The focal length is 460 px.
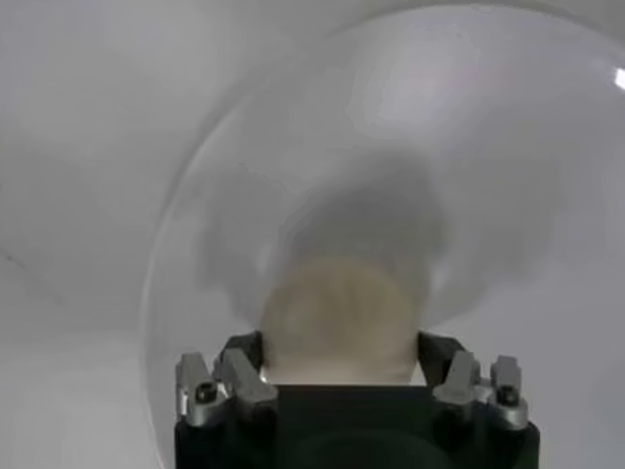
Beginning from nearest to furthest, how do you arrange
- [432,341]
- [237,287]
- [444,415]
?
1. [444,415]
2. [432,341]
3. [237,287]

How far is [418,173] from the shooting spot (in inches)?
9.30

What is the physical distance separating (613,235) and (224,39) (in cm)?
22.9

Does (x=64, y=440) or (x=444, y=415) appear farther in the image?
(x=64, y=440)

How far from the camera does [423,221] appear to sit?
0.779 feet

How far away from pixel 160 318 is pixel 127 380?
0.040 m

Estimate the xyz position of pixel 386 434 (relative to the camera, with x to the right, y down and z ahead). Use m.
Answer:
(0.022, 0.059, 0.136)

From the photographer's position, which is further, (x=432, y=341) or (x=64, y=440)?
(x=64, y=440)

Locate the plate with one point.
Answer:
(565, 185)

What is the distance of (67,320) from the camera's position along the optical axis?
239 mm

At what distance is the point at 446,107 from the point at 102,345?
214mm

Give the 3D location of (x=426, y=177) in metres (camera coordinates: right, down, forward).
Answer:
(0.059, -0.029, 0.236)

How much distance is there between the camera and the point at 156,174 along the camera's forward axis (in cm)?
24.2

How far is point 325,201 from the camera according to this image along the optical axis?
0.236 metres

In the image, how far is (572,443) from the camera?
0.239 metres

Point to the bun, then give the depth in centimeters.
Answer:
(340, 320), 22.7 centimeters

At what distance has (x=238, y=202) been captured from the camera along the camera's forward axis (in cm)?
23.0

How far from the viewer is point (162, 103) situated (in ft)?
0.794

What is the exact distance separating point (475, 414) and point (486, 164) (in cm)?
13.2
